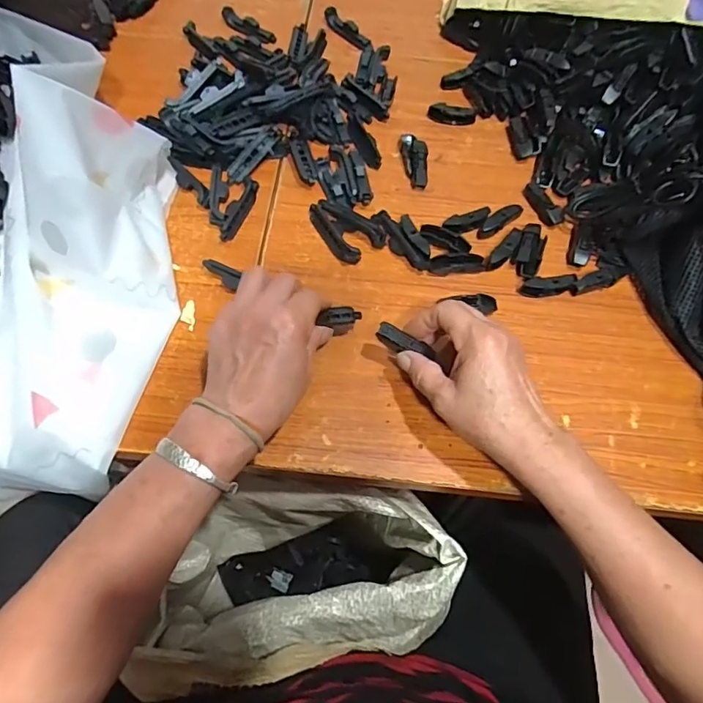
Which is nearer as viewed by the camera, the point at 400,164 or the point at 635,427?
the point at 635,427

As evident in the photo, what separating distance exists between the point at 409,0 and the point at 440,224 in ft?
1.144

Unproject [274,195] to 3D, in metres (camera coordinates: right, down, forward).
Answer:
(-0.078, -0.158, 0.502)

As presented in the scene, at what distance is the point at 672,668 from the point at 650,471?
0.148m

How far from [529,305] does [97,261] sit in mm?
374

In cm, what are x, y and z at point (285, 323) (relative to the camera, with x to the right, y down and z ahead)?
(-4.6, -2.0, 34.6)

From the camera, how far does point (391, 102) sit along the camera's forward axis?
0.558 metres

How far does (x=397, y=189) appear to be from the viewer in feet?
1.669

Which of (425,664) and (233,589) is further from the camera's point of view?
(233,589)

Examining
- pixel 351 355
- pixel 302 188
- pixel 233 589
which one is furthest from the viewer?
pixel 233 589

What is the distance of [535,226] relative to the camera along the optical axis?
1.580ft

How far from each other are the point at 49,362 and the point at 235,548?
29.8cm

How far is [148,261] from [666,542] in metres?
0.438

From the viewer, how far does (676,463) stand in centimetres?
39.9

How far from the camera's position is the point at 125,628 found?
29.9cm

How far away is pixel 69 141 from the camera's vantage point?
36.1 centimetres

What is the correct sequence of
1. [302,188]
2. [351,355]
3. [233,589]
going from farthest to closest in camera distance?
1. [233,589]
2. [302,188]
3. [351,355]

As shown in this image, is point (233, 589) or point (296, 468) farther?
point (233, 589)

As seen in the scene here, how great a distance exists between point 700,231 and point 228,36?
0.548 meters

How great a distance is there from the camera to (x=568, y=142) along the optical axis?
51.5 centimetres

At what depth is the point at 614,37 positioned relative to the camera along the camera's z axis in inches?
20.48

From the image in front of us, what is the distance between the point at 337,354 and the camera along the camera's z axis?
432mm

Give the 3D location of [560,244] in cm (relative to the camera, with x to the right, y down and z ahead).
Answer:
(20.7, -10.6, 49.0)
